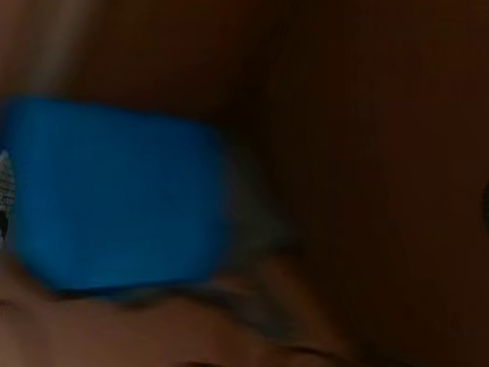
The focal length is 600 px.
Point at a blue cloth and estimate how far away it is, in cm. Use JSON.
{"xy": [111, 192], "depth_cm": 72.8}
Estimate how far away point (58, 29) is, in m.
0.717
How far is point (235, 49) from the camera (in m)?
0.799
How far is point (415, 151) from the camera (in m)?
0.652
